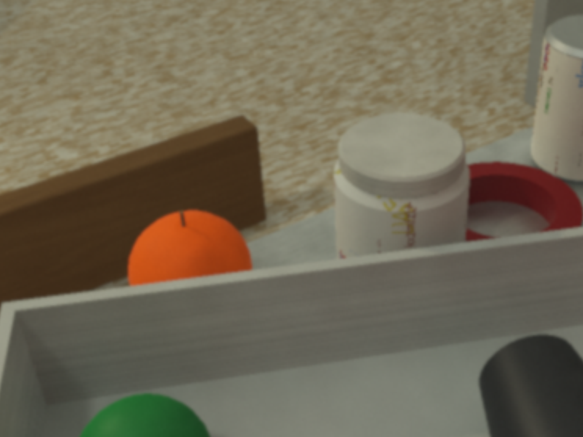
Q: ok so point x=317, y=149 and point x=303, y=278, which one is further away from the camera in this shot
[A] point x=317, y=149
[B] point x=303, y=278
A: [A]
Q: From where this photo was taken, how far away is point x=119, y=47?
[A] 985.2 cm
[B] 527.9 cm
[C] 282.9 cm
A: [C]
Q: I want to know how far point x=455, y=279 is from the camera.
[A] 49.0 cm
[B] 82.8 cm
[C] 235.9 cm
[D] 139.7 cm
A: [A]
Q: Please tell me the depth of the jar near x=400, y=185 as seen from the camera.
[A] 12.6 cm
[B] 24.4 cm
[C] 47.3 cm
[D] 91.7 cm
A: [C]
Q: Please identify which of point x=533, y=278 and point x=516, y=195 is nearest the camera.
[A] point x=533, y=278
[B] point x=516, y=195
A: [A]
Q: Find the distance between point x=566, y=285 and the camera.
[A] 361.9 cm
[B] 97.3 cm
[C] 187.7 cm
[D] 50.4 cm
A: [D]
